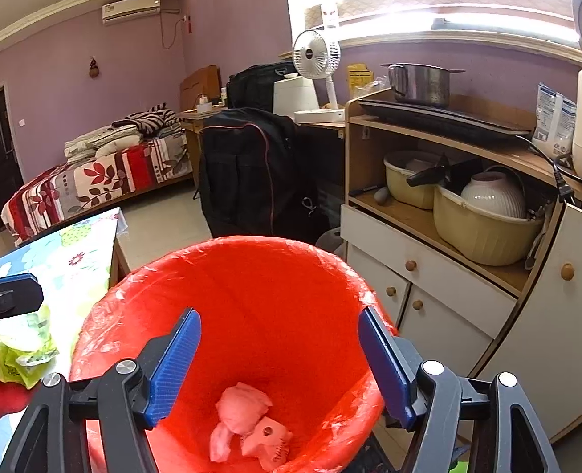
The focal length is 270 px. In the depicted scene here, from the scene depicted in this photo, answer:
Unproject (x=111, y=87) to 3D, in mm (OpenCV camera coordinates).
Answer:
(-2275, -1950, 2600)

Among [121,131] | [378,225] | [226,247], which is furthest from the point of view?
[121,131]

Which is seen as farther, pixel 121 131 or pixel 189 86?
pixel 189 86

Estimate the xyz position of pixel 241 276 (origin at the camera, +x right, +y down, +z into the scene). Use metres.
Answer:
(-0.055, 0.044, 0.301)

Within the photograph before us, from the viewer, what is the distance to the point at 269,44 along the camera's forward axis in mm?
1273

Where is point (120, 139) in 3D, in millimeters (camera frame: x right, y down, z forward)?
(-1633, -956, 2156)

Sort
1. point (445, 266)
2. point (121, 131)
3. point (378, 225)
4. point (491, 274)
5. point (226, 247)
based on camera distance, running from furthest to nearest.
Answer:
1. point (121, 131)
2. point (378, 225)
3. point (445, 266)
4. point (491, 274)
5. point (226, 247)

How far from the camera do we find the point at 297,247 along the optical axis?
0.874 feet

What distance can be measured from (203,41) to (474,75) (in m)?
2.603

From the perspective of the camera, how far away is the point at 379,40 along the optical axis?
696 millimetres

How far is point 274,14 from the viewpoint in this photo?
3.688ft

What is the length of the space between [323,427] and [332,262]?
0.477ft

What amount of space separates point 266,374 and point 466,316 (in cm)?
39.1

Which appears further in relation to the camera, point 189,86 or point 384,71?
point 189,86

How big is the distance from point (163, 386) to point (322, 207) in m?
0.978

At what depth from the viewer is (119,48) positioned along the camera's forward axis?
7.901 feet

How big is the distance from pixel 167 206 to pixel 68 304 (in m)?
1.985

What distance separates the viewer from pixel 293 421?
1.060ft

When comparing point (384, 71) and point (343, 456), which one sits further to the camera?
point (384, 71)

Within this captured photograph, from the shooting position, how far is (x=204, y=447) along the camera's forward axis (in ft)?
0.929

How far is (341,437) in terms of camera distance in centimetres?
11.4

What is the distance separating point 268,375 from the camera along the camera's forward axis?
372mm

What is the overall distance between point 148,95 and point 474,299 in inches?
151.93
